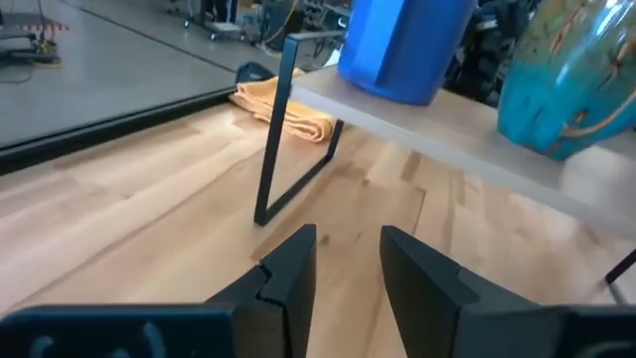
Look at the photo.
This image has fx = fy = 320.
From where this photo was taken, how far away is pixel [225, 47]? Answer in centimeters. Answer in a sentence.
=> Pixel [225, 47] is at a depth of 399.0 cm.
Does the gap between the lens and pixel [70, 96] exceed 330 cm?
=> No.
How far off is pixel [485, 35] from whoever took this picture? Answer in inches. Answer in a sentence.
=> The distance between the lens and pixel [485, 35] is 23.2 in.
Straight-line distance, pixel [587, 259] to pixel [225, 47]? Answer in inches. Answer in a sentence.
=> The straight-line distance between pixel [587, 259] and pixel [225, 47] is 168.2 in.
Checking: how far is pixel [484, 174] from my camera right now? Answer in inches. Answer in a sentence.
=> The range from the camera to pixel [484, 174] is 8.9 in.
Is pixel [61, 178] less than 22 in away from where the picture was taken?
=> Yes.
